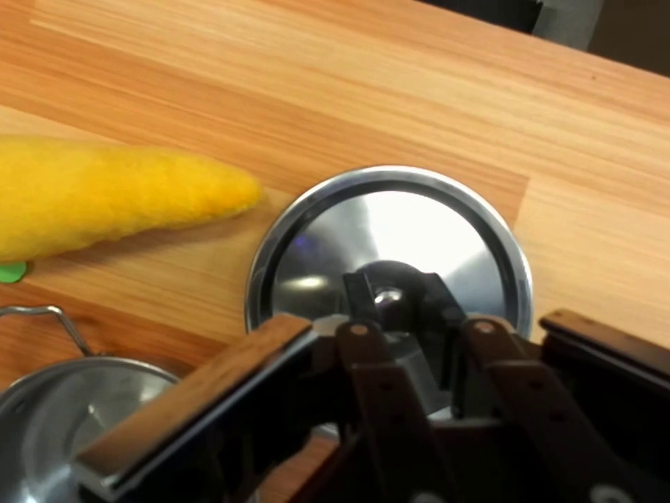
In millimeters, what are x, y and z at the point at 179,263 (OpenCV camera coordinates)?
(-58, 5, 189)

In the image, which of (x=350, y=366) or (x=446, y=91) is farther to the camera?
(x=446, y=91)

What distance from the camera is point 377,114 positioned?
189mm

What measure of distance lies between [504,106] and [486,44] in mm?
23

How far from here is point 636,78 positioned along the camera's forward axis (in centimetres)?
19.1

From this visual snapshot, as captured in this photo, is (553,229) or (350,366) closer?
(350,366)

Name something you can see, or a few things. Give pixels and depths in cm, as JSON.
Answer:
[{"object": "yellow plush carrot", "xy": [74, 199], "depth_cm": 15.5}, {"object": "shiny pot", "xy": [68, 419], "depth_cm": 18.2}, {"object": "silver lid", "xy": [318, 245], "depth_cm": 18.0}]

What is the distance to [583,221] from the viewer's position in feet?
0.639

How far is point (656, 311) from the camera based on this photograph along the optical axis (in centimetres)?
19.8

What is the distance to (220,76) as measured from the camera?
187 millimetres

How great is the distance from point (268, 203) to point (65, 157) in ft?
0.226

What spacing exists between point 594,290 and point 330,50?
133 mm

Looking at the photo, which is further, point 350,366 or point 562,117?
point 562,117

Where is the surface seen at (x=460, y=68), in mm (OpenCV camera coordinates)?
(45, -67, 189)

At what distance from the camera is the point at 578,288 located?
0.196 m

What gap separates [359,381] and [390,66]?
0.427ft

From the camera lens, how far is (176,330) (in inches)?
7.48

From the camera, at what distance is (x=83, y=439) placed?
7.31 inches
